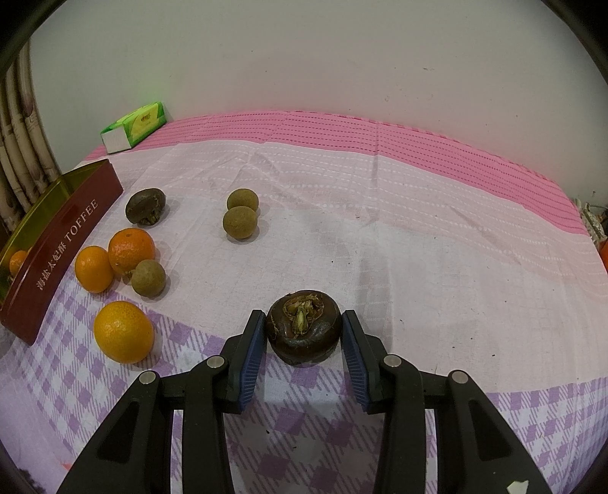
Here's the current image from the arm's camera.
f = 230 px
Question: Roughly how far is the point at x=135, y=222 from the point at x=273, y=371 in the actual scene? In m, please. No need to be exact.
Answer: Around 0.18 m.

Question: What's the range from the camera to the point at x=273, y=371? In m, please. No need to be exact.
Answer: Around 0.11 m.

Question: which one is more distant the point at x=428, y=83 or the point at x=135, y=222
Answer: The point at x=428, y=83.

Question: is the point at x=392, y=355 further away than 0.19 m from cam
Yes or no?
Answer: No.

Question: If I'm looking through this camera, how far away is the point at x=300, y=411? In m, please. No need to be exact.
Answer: Around 0.10 m.

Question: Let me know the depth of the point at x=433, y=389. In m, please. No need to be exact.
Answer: Around 0.06 m.

